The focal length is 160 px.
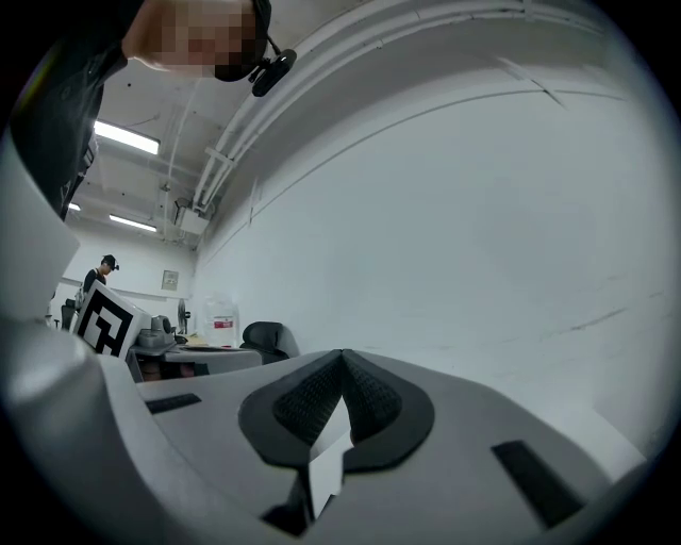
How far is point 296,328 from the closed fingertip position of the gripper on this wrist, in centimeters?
81.2

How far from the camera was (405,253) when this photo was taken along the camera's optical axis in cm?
57.2

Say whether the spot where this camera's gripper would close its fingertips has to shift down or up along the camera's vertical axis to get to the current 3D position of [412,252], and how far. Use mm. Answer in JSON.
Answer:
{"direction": "up", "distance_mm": 118}

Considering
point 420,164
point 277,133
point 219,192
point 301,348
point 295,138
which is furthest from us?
point 219,192

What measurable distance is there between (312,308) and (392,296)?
410 millimetres

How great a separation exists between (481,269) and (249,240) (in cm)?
171.6

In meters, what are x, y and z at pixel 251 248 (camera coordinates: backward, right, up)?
(-1.361, -0.833, 0.204)

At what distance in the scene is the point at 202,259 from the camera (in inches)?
123.03

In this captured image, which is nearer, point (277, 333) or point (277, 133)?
point (277, 333)

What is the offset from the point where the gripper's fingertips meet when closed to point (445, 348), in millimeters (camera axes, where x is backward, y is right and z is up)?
(-327, 338, -197)

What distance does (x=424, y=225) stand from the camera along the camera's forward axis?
548 millimetres

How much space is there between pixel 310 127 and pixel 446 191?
154.7 cm

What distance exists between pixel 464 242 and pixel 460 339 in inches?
12.38

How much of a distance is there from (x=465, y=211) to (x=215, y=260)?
306.1cm

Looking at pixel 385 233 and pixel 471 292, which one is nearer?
pixel 471 292

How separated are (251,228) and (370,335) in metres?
1.498

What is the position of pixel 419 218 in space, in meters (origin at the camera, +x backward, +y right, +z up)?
(-0.561, 0.295, 0.197)

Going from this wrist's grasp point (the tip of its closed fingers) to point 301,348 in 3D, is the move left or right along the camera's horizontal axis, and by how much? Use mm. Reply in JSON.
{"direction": "left", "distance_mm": 206}

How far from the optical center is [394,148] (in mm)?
676

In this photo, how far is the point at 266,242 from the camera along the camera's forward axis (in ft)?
3.951

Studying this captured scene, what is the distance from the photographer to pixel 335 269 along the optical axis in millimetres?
750

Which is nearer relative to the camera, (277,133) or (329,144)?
(329,144)

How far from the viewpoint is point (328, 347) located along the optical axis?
694 mm

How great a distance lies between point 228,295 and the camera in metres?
1.565

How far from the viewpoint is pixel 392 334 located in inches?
21.48

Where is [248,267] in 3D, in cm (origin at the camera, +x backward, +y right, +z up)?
(-133.4, -84.6, 2.6)

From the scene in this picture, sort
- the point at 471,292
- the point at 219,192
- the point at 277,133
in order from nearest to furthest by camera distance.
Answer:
the point at 471,292, the point at 277,133, the point at 219,192
